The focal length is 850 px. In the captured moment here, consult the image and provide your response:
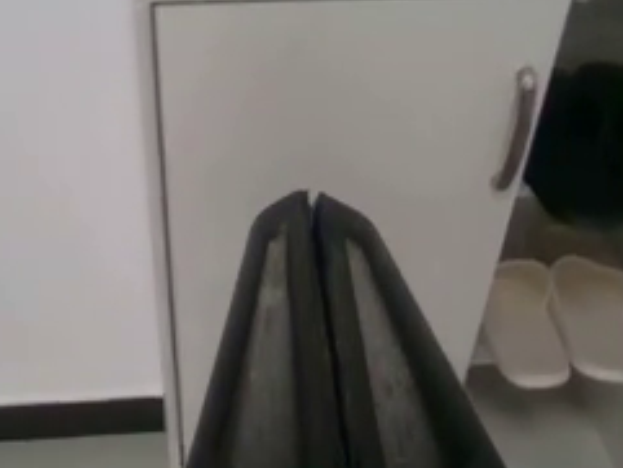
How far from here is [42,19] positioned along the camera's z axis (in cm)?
82.0

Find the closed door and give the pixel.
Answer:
(352, 171)

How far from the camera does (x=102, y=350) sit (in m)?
1.137

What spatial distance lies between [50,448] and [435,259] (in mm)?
777

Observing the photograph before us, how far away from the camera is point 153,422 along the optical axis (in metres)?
1.224

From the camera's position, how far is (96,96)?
0.885 meters

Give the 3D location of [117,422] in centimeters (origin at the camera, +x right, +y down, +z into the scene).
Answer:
(-28.6, 27.9, 122.0)

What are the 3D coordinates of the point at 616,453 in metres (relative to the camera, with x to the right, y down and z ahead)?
(0.375, 0.273, 1.067)

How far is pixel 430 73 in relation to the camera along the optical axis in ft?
1.859

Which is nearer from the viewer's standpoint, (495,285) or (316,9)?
(316,9)

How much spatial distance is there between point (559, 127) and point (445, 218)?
197 mm

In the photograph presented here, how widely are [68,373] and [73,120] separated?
418 millimetres

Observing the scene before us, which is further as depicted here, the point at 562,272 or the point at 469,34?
the point at 562,272

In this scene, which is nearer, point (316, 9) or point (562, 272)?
point (316, 9)

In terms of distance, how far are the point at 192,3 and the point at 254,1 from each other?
3.7 centimetres

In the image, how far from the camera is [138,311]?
1.098 m

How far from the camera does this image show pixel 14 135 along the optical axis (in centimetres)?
89.8

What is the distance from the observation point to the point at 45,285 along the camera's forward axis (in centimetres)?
104.6
